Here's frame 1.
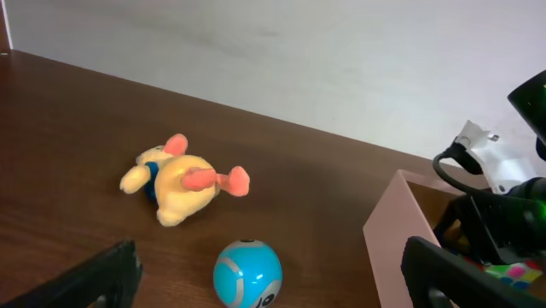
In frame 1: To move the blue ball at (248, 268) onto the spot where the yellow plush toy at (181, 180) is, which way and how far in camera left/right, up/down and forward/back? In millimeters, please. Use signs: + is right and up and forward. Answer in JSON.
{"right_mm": -66, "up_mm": 64, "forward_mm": 41}

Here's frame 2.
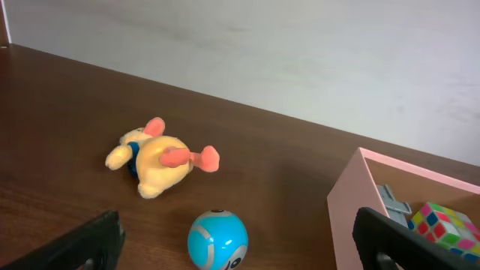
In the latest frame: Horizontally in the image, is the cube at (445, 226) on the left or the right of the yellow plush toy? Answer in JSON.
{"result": "right"}

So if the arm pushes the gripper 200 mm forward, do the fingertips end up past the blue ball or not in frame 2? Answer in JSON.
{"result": true}

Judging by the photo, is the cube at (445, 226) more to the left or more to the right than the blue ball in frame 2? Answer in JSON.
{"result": "right"}

